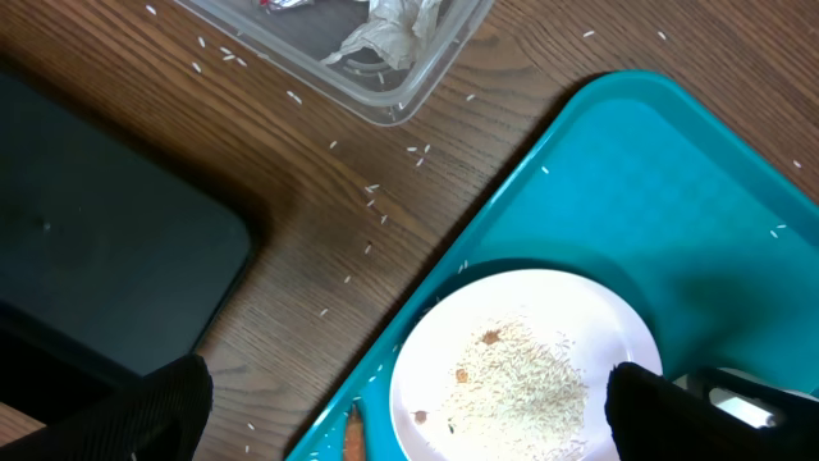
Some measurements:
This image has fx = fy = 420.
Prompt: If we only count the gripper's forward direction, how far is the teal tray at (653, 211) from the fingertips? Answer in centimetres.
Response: 19cm

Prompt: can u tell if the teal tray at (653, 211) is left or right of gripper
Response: right

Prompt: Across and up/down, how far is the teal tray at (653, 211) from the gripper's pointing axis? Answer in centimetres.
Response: 16cm right and 4cm down

